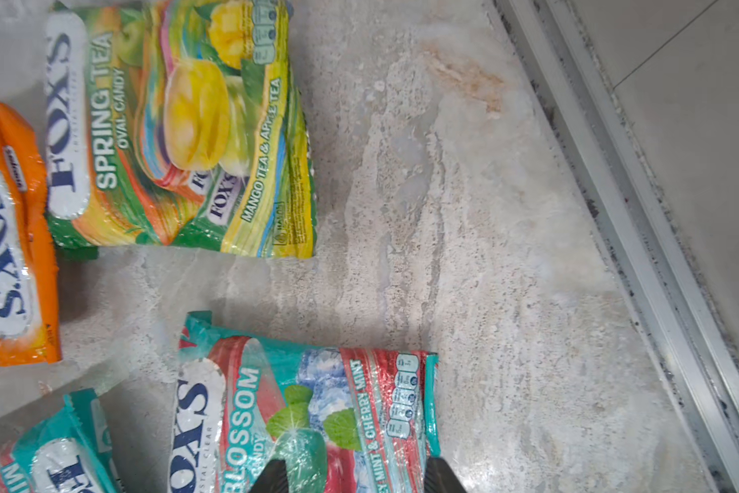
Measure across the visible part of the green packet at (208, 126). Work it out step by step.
Physical span ≈ 13.9 cm
Opposite edges: (46, 133), (304, 122)
Apparent span = √((304 − 46)² + (133 − 122)²) = 258 px
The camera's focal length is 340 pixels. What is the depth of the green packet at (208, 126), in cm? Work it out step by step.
Distance from the camera = focal length × physical span / apparent span = 340 × 13.9 / 258 = 18.3 cm
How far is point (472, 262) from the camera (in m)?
0.192
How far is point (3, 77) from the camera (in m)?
0.223
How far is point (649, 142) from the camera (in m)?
0.202
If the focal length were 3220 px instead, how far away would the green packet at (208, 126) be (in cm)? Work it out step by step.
Distance from the camera = focal length × physical span / apparent span = 3220 × 13.9 / 258 = 173.5 cm
